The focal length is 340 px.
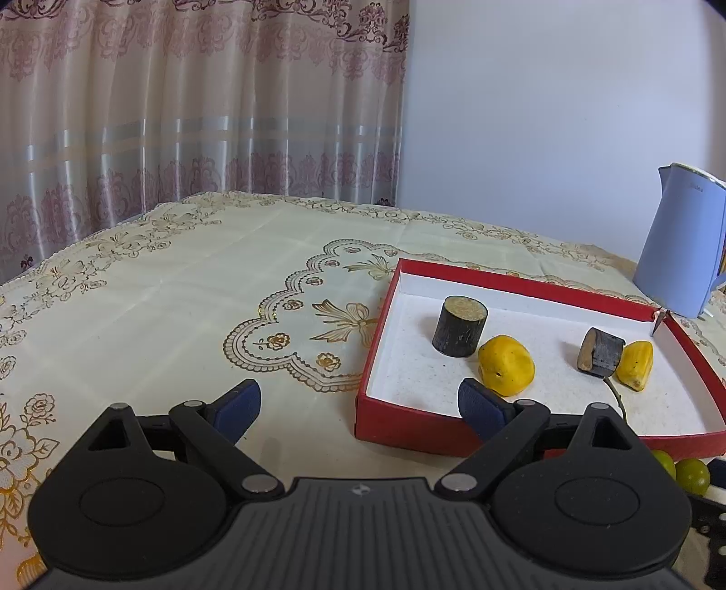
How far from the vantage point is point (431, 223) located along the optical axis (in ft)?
1.803

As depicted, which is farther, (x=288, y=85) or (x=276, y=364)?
(x=288, y=85)

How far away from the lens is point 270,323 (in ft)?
0.888

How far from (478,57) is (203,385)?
1348 millimetres

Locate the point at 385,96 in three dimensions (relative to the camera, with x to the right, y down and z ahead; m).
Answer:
(0.099, -0.811, 1.172)

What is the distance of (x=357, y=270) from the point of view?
0.374 metres

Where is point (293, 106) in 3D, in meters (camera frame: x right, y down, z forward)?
(-0.200, -0.580, 0.880)

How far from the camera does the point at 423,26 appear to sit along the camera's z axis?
3.294ft

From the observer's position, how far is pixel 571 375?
0.230 meters

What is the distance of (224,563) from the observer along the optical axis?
0.038 meters

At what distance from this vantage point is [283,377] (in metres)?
0.216

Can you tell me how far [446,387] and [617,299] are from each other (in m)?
0.237

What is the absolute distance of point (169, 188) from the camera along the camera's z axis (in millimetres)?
757

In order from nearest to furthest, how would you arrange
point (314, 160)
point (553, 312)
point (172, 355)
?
point (172, 355), point (553, 312), point (314, 160)

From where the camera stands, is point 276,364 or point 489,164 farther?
point 489,164

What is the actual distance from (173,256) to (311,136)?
0.772m

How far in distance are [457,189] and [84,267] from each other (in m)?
1.228

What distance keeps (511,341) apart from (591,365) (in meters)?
0.082

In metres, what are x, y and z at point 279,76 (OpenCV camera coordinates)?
(-0.236, -0.650, 0.807)

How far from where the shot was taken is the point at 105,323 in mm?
241

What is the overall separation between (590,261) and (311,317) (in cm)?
51.4

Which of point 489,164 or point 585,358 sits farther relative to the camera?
point 489,164

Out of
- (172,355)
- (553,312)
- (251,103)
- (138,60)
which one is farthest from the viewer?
(251,103)
